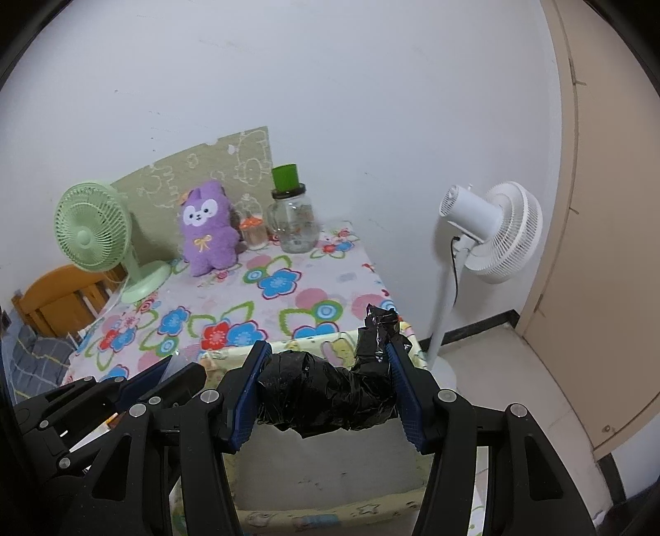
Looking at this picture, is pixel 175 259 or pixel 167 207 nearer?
pixel 167 207

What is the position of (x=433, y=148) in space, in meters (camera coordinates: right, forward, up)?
(0.290, 0.587, 0.370)

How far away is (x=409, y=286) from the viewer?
2.782 feet

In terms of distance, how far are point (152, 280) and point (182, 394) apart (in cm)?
54.9

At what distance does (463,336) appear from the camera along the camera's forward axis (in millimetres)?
1144

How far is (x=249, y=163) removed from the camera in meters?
0.55

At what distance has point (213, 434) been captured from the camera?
0.198 ft

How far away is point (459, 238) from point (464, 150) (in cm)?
27.9

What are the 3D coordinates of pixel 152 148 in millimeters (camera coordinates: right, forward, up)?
(-450, 465, 343)

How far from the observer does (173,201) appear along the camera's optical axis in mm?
561

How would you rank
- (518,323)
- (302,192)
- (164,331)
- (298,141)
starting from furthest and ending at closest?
1. (518,323)
2. (298,141)
3. (302,192)
4. (164,331)

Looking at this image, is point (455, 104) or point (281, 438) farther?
point (455, 104)

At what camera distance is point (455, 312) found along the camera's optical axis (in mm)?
1028

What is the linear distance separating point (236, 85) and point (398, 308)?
86.2cm

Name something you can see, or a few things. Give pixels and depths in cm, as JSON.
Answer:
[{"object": "crumpled black bag", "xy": [326, 396], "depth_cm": 9.5}]

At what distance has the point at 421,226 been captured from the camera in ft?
2.38

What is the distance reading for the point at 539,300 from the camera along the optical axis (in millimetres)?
887

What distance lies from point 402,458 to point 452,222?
0.55 meters
